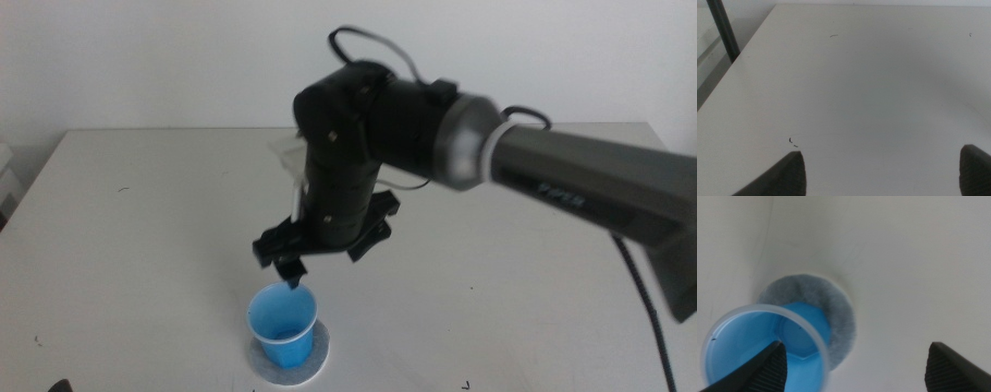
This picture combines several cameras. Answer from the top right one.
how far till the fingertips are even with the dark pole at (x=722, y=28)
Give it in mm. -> 291
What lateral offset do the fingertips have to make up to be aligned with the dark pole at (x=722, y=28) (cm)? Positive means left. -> 23.1
